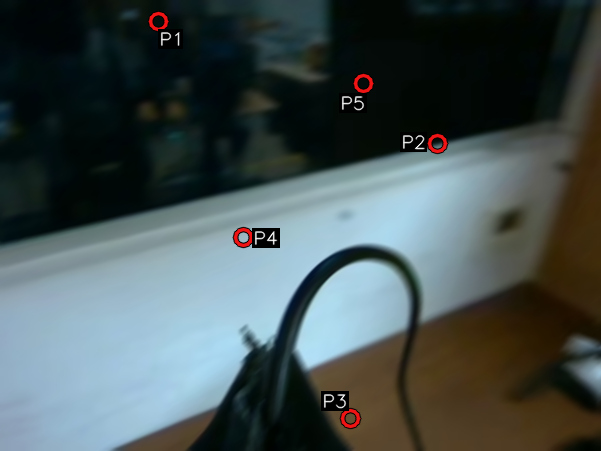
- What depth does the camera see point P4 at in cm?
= 59.3
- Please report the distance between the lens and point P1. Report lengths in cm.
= 46.4
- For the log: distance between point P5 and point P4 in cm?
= 30.1
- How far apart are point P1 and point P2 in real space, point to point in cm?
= 52.5
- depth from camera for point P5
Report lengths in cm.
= 63.3
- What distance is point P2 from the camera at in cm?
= 76.8
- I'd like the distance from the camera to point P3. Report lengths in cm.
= 71.8
